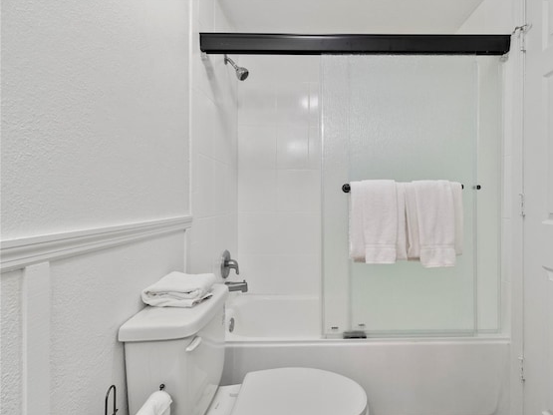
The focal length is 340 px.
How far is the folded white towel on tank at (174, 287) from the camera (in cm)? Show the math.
Endpoints: (142, 290), (212, 292)
Actual size ≈ 21.1 cm
Size in pixels = √((212 − 142)² + (292 − 290)²) = 70 px
Depth = focal length × actual size / size in pixels = 340 × 21.1 / 70 = 102.5 cm
